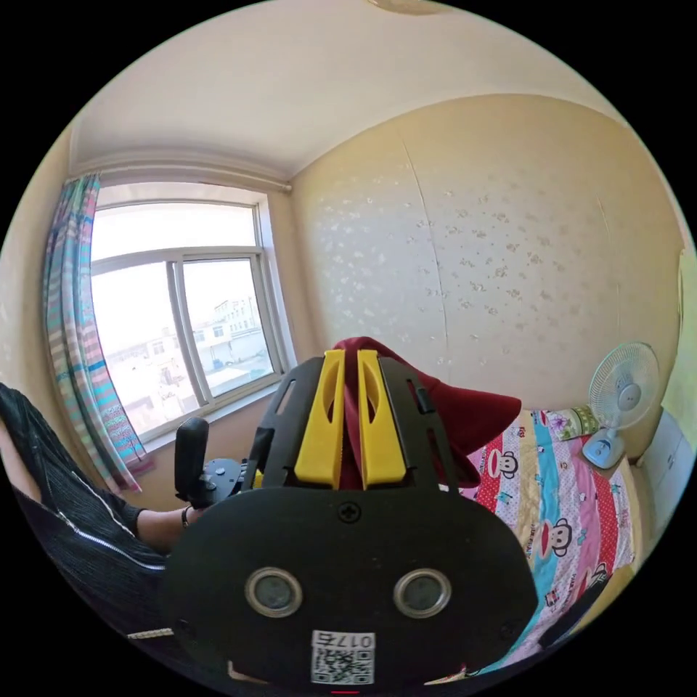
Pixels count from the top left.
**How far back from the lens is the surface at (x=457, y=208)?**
39.6 in

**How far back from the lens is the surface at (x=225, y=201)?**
57.4 in

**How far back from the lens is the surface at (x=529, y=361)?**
40.4 in

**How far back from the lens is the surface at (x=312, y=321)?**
80.5 in

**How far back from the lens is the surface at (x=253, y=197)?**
62.0 in

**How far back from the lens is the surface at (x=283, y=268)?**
70.2 in

